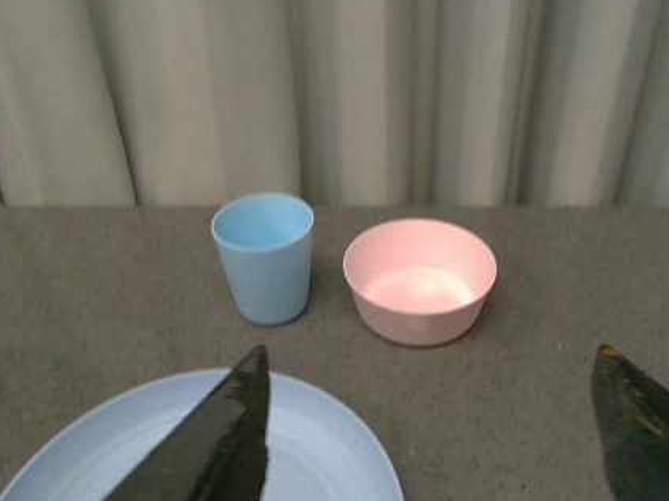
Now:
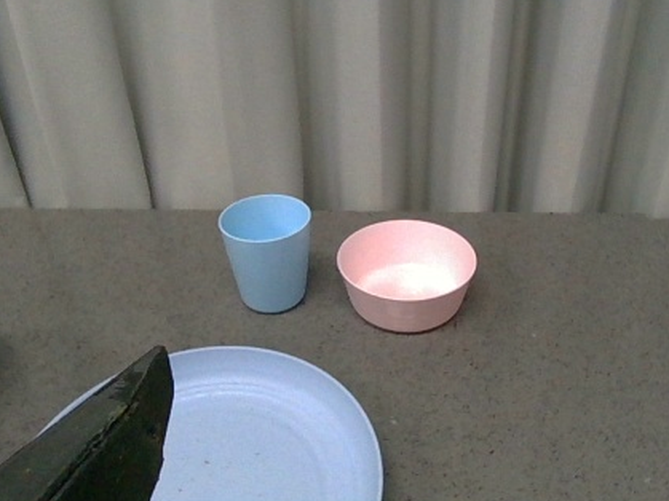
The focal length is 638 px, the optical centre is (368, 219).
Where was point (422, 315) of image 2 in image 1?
[437, 327]
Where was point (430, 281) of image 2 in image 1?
[445, 290]
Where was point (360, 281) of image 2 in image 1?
[368, 290]
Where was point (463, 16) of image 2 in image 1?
out of view
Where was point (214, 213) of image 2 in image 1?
[205, 211]
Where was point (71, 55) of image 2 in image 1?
[42, 38]
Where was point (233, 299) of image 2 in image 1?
[229, 308]
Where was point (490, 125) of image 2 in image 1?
[504, 113]
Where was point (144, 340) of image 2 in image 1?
[131, 358]
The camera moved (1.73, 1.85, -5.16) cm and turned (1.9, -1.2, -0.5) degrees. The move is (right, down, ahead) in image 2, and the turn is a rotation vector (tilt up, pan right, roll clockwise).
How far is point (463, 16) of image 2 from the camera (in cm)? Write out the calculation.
Same point in image 1: out of view, so can't triangulate
Estimated depth ~ 62.5 cm
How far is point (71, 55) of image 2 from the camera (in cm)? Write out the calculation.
Same point in image 1: (42, 38)
Lens distortion: small
With the camera's turn undone = (42, 38) rotated by (-1.9, 1.2, 0.5) degrees = (63, 60)
Parallax in x = 63 - 71 = -8 px, too small to triangulate
Estimated depth ~ 61.6 cm
